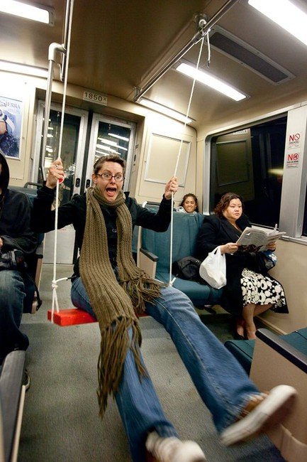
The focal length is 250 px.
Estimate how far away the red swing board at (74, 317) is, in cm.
127.2
